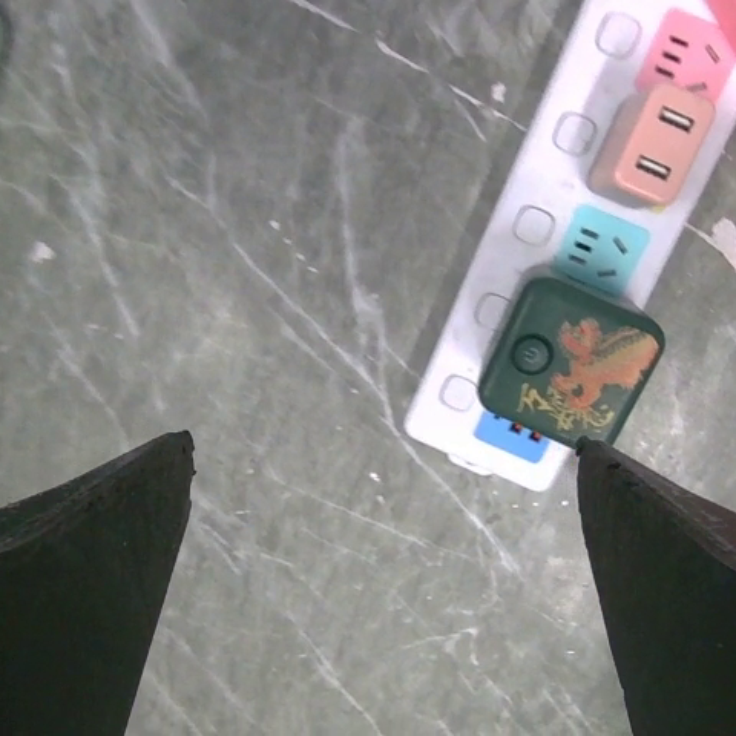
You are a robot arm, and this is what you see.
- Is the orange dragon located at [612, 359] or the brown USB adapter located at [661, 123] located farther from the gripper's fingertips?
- The brown USB adapter.
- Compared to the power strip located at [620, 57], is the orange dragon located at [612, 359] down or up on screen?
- Down.
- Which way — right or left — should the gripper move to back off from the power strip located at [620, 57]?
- Left.
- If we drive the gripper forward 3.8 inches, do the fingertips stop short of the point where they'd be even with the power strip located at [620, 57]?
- Yes.
